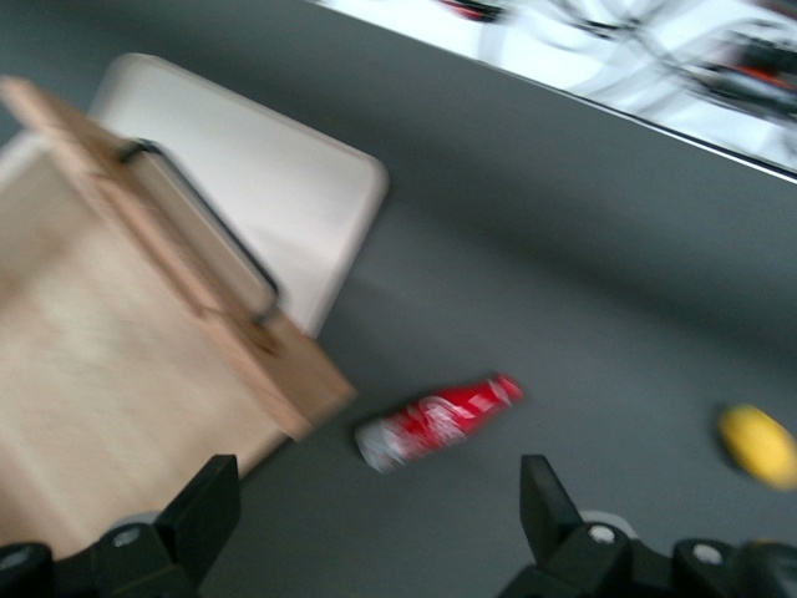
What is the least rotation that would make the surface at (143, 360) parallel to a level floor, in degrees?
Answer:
6 degrees.
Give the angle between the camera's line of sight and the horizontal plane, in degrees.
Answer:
85 degrees.
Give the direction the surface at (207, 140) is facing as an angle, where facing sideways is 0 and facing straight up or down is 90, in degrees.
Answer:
90 degrees.
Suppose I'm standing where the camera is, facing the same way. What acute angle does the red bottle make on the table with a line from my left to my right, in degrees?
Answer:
28 degrees.
